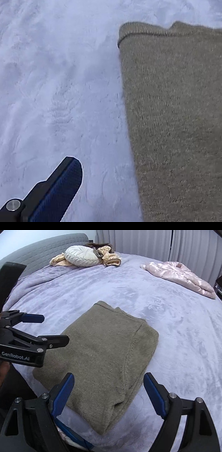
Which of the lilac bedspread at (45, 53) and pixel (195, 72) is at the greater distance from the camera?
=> the lilac bedspread at (45, 53)
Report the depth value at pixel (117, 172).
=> 20.2 cm
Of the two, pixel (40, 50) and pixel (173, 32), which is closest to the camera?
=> pixel (173, 32)
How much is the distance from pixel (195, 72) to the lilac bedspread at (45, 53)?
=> 21.5 cm
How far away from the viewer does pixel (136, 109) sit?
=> 18.9 cm
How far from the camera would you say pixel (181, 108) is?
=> 18.1 cm
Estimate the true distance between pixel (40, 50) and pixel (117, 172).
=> 21.6 cm
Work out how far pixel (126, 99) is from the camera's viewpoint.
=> 20.5 cm
